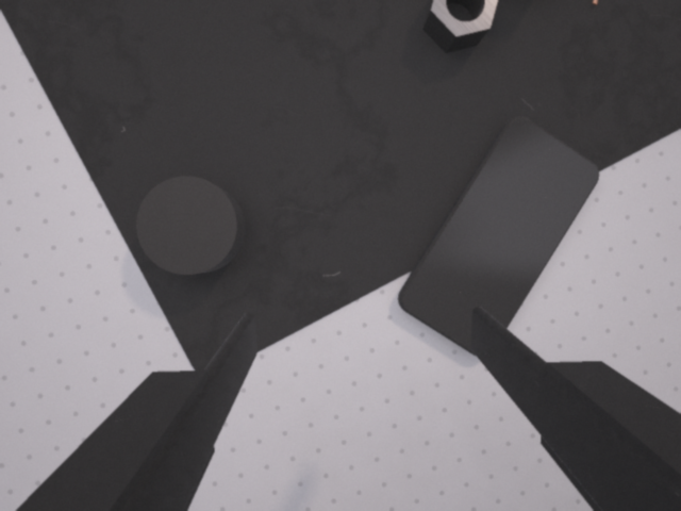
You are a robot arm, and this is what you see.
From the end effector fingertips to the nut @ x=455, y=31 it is 19.6 centimeters.
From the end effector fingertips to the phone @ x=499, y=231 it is 13.8 centimeters.
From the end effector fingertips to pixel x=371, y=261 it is 9.8 centimeters.
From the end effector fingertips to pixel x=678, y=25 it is 31.2 centimeters.
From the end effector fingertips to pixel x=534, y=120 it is 20.0 centimeters.
